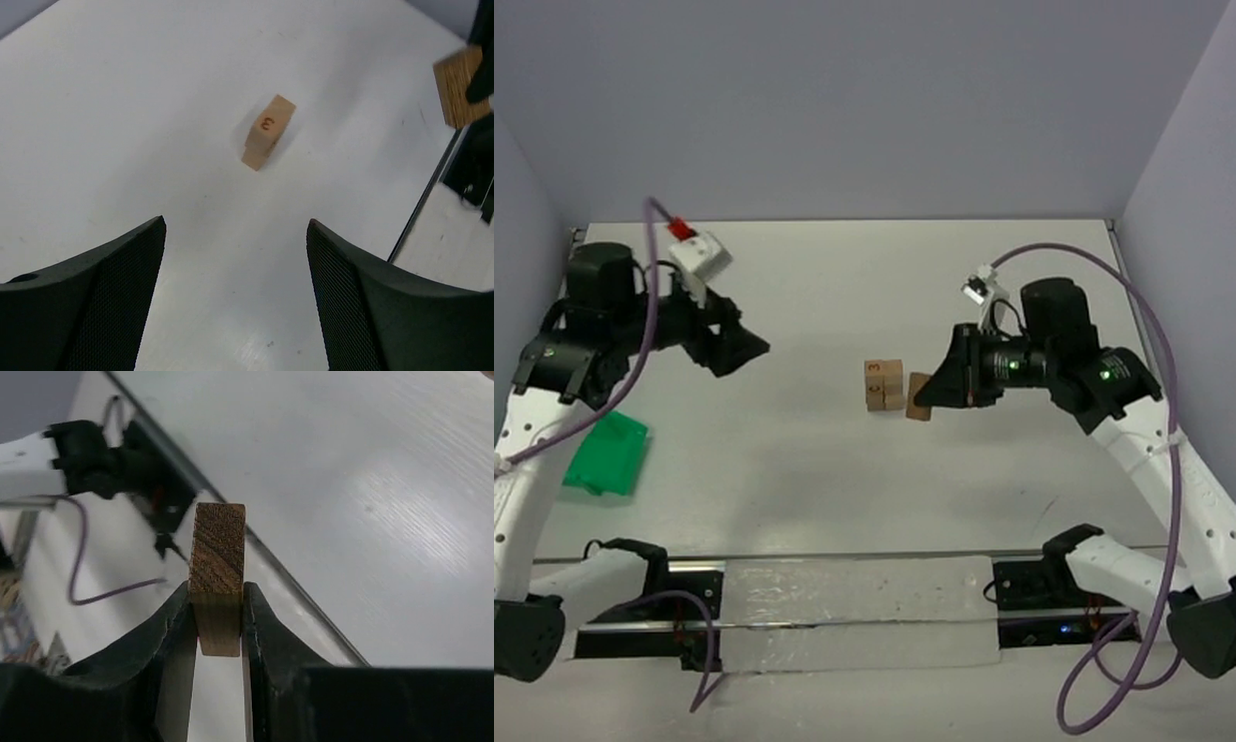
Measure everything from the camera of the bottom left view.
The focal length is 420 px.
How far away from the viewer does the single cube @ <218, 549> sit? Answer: Roughly 12.2 centimeters
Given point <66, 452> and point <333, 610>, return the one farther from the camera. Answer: Point <66, 452>
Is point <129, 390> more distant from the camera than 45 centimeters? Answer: Yes
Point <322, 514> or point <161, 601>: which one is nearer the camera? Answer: Point <322, 514>
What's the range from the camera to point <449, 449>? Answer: Roughly 33.4 centimeters
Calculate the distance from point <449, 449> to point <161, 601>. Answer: Roughly 44.0 centimeters
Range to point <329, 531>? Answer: Roughly 41.6 centimeters
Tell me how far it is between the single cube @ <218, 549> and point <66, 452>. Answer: Roughly 43.0 centimeters
